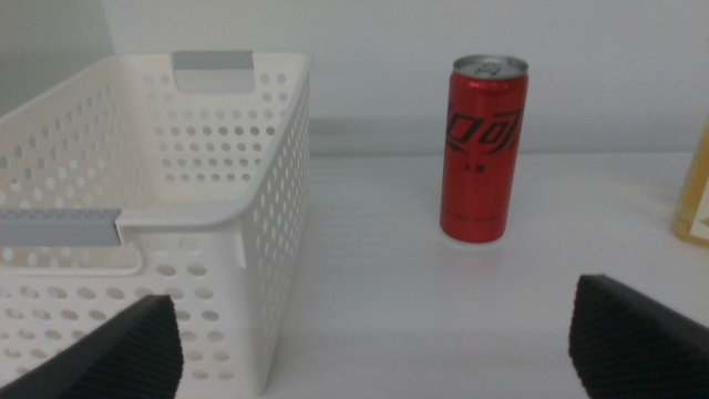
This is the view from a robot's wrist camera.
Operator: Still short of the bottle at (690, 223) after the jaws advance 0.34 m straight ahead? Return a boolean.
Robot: false
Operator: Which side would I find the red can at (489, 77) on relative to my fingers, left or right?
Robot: right
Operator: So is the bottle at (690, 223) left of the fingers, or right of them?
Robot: right
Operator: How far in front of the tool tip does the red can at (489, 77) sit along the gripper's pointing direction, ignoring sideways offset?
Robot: 10.1 in
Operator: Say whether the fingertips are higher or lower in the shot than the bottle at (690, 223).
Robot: lower
